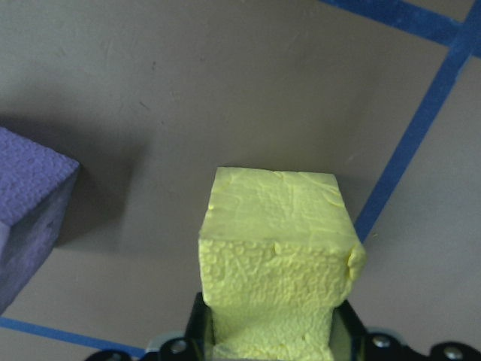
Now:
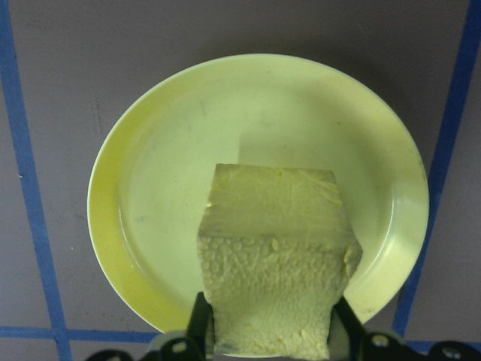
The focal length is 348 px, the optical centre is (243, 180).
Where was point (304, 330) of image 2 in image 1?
moved
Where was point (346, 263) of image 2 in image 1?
moved
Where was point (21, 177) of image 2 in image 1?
out of view
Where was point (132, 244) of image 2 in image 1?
out of view
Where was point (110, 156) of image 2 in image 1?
out of view
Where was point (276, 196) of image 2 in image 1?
moved
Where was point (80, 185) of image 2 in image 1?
out of view
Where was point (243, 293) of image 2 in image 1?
moved
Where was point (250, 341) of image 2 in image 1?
moved
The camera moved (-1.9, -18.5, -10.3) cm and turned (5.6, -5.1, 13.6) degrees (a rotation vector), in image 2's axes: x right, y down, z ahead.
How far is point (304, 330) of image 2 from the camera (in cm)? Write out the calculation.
Same point in image 1: it moved, so can't triangulate
Depth by eye ≈ 13.9 cm
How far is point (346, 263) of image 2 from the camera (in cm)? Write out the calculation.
Same point in image 1: it moved, so can't triangulate
Depth by eye ≈ 12.4 cm
